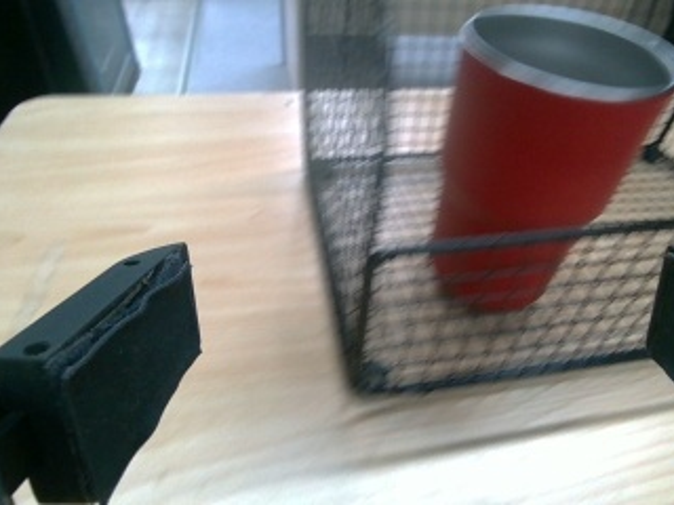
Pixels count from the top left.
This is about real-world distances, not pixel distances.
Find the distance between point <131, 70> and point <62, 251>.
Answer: 171.7 centimeters
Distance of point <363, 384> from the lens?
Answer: 21.5 centimeters
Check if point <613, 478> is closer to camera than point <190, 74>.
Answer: yes
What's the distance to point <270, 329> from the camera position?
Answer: 24.8 centimeters
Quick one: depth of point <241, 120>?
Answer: 41.3 centimeters
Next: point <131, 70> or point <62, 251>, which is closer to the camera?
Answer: point <62, 251>
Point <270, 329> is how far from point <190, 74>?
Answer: 188.6 centimeters
